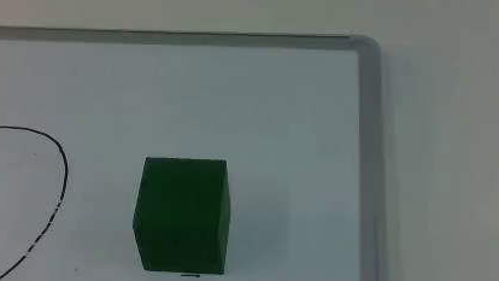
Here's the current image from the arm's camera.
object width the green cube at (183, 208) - 0.055 meters
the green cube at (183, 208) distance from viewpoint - 0.402 meters
